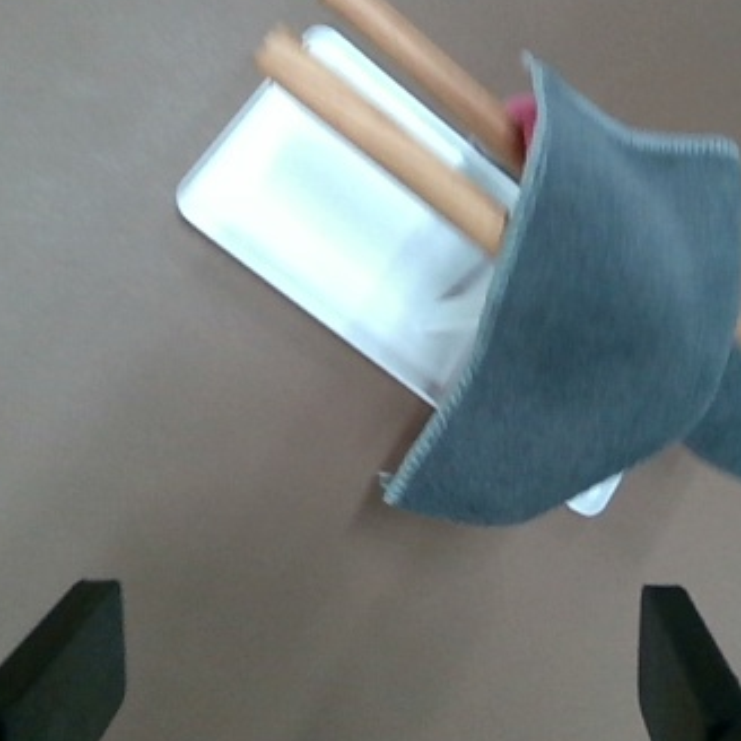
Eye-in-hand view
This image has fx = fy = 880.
Relative to where the hand is now, is the towel located at x=606, y=360 left or right? Tell me briefly.
Answer:
Confirmed: right.
Using the camera on the wrist, should the hand be nudged up or down to point right at the towel located at x=606, y=360? Answer in a sentence.
Answer:
That's a move up.
What is the remaining forward travel for the fingers to reach the towel located at x=606, y=360? Measure in inches. Tell me briefly.
Answer:
About 3.3 inches, forward only.
